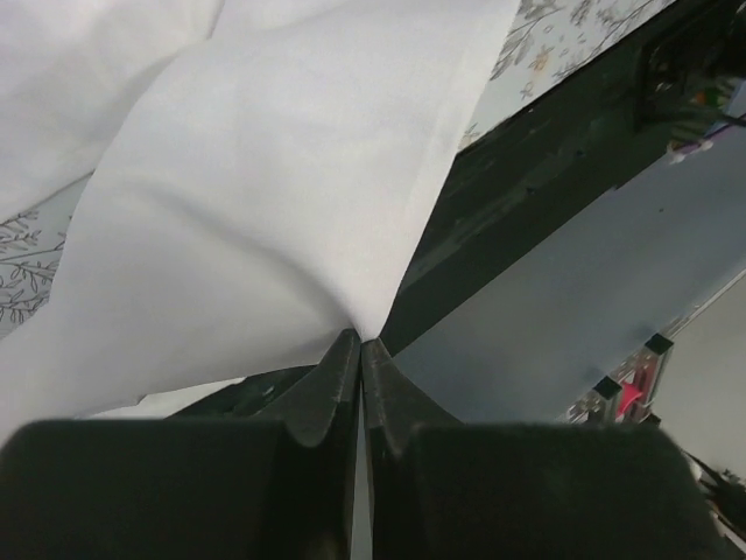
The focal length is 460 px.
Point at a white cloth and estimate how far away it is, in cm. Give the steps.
Location: (254, 207)
Opposite edges: (117, 136), (396, 289)
Size in pixels = √((396 − 117)² + (289 − 136)²) = 318 px
Real size ≈ 11.7 cm
Depth = focal length × real size ÷ size in pixels = 460 × 11.7 ÷ 318 = 16.9 cm
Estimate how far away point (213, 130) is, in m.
0.17
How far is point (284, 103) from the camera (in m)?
0.18
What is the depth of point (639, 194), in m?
0.41
